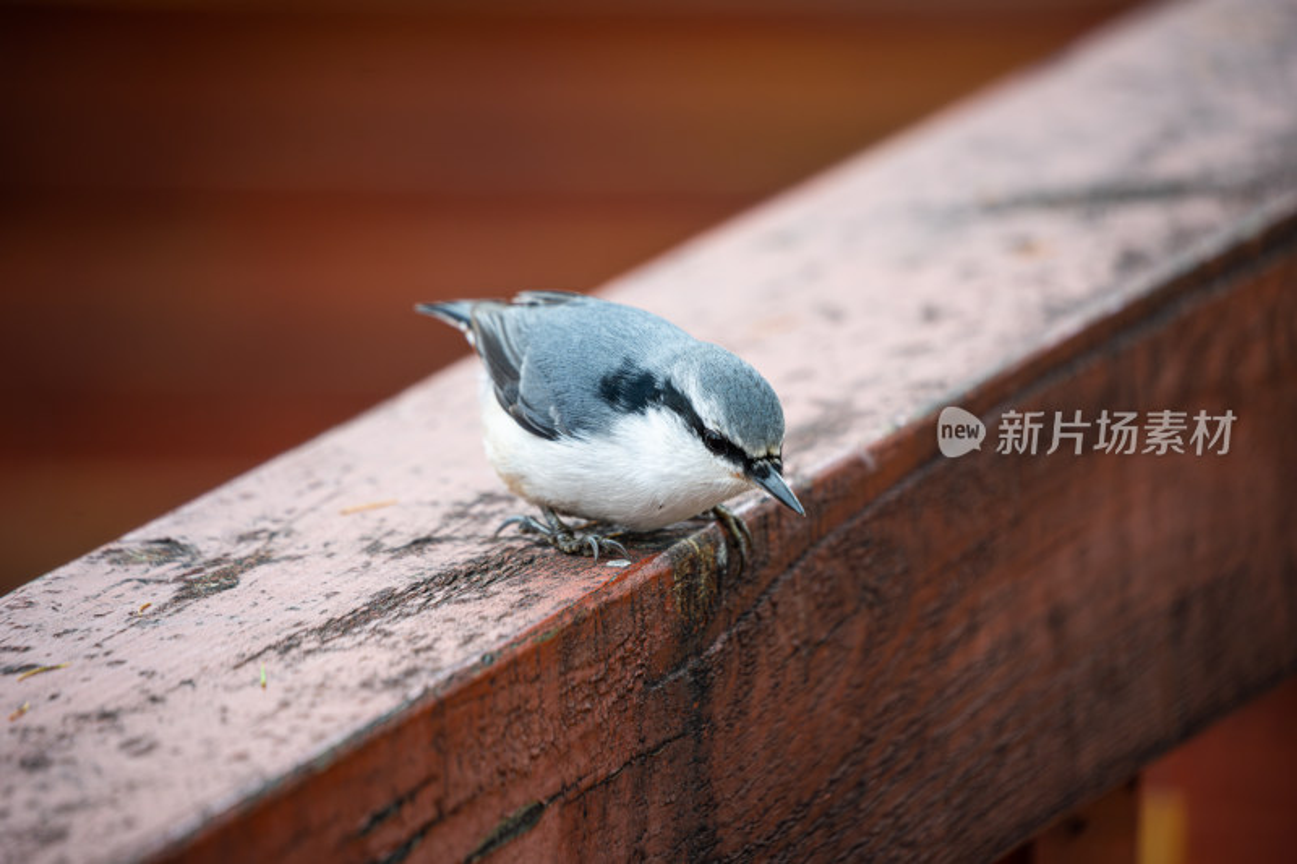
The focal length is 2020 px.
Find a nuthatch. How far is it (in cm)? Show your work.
Location: (616, 415)
Edge pixels: (419, 308), (801, 506)
Span in the image = √((801 − 419)² + (506 − 308)²) = 430 px
Real span ≈ 11.5 cm
Depth = focal length × real span ÷ span in the image = 2020 × 11.5 ÷ 430 = 54.0 cm
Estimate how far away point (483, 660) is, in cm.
42.5
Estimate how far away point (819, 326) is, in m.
0.615
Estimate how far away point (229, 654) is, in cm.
43.9
